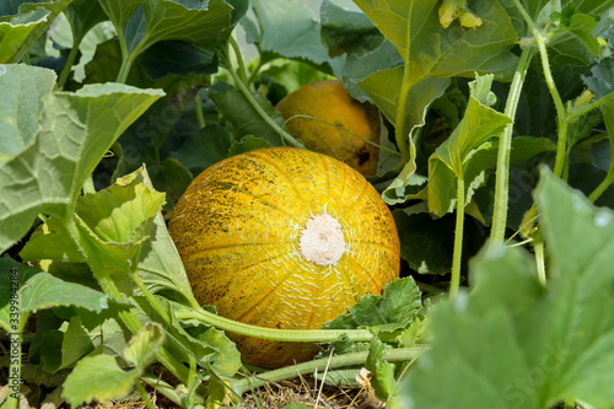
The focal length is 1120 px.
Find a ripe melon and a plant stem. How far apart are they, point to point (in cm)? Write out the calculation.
Ripe melon: pixel (283, 243), depth ≈ 86.4 cm
Plant stem: pixel (272, 331), depth ≈ 82.6 cm
Offset in the image plane ≈ 6.3 cm
Depth offset = 86.4 - 82.6 = 3.8 cm
Total distance = √(offset in the image plane² + depth offset²) = √(6.3² + 3.8²) = 7.4 cm
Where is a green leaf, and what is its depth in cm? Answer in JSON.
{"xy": [464, 150], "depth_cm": 84.6}
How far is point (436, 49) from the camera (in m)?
0.916
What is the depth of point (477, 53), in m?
0.916
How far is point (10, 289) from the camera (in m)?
0.776
